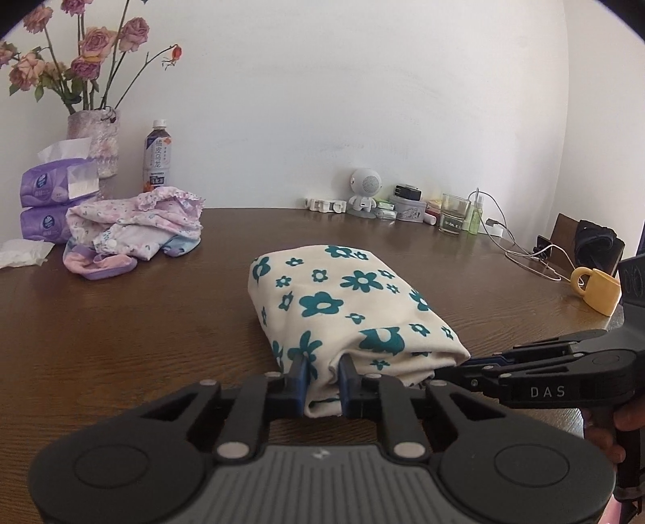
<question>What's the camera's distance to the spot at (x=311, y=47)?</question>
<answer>57.4 centimetres</answer>
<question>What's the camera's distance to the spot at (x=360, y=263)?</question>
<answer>24.1 centimetres</answer>
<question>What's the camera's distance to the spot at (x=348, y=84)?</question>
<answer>65.8 centimetres</answer>
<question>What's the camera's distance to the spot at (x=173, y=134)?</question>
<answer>55.6 centimetres</answer>
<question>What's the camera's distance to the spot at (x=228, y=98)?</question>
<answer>57.0 centimetres</answer>
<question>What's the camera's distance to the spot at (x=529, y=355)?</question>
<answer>17.9 centimetres</answer>
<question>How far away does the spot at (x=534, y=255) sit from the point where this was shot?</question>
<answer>72.2 centimetres</answer>
